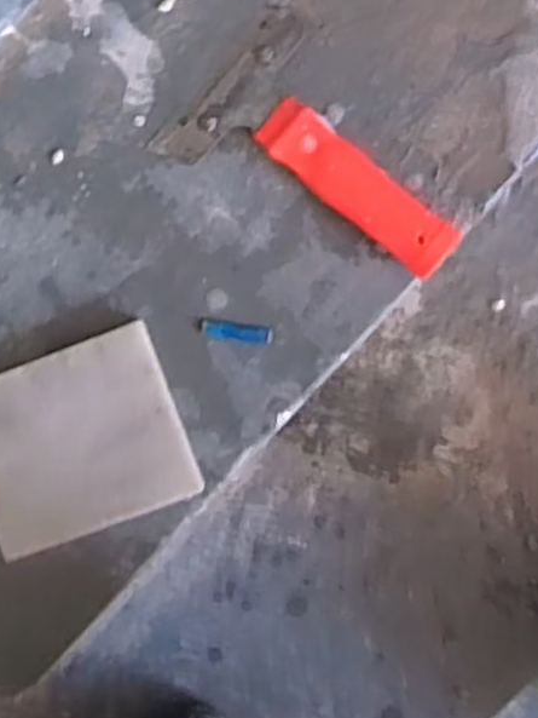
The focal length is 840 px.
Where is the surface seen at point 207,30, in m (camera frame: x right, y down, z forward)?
(-0.034, -0.180, 0.449)

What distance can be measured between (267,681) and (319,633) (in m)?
0.06

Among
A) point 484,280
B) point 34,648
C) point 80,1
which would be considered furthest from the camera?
point 484,280

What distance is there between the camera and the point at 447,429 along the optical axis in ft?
2.10

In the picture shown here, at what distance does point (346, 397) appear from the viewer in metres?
0.64

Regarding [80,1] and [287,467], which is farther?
[287,467]

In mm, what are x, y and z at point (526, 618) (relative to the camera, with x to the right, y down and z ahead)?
(187, 188, 649)

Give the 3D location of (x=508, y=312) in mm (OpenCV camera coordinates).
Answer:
(173, -34, 624)

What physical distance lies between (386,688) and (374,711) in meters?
0.02

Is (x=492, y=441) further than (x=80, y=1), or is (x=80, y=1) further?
(x=492, y=441)

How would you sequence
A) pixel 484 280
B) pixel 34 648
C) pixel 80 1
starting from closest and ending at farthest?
pixel 80 1 → pixel 34 648 → pixel 484 280

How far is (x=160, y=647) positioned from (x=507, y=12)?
516 mm

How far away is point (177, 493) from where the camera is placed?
0.47 metres

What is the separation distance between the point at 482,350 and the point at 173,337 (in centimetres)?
26.2

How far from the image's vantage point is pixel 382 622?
2.163ft

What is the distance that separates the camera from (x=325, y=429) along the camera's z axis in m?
0.64

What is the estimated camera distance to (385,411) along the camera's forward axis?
0.64m

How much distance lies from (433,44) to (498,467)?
1.065 feet

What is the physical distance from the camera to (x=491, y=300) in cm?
62.4

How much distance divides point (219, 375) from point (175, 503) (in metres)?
0.07

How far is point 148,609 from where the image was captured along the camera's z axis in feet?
2.20

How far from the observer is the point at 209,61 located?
1.480ft
